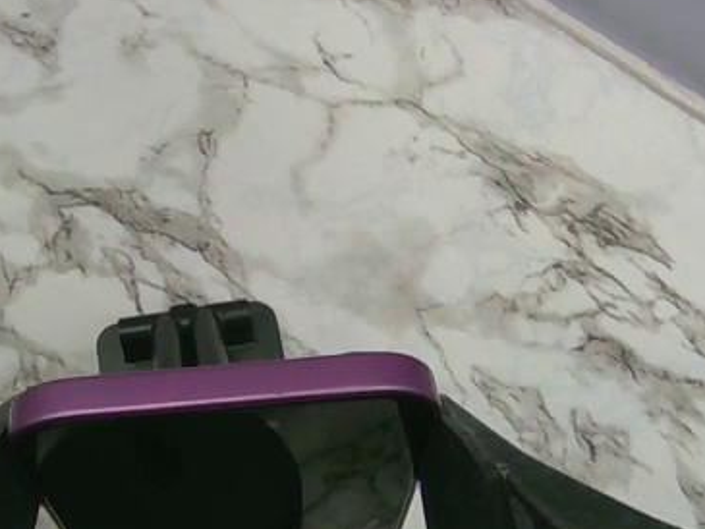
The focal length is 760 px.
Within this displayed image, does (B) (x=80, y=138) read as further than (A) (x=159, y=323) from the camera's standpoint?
Yes

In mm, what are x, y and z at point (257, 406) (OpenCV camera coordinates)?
(-16, 24, 124)

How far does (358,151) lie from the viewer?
0.339m

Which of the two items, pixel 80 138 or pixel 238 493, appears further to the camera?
pixel 80 138

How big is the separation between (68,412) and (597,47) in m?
0.330

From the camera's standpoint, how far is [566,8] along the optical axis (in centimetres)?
38.6

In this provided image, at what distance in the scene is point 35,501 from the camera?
0.128 m

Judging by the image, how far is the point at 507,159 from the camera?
1.141ft

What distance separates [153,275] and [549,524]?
0.243 metres

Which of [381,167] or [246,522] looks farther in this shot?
[381,167]

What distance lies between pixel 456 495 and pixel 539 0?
0.324m

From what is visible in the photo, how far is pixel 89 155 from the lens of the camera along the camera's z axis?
320 millimetres

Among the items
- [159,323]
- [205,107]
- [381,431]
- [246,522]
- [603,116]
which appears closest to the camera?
[381,431]

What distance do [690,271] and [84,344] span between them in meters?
0.254

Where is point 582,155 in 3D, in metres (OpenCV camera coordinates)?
(0.101, -0.048, 0.354)

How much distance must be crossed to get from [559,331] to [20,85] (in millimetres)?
255

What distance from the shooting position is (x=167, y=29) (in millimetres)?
351

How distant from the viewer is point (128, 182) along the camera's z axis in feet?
1.041

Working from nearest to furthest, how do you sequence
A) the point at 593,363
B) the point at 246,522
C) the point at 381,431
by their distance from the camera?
1. the point at 381,431
2. the point at 246,522
3. the point at 593,363

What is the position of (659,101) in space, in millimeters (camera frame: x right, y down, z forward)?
(140, -75, 371)

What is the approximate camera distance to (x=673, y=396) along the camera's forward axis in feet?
1.031

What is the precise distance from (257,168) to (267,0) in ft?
0.299

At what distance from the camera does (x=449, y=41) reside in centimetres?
36.9
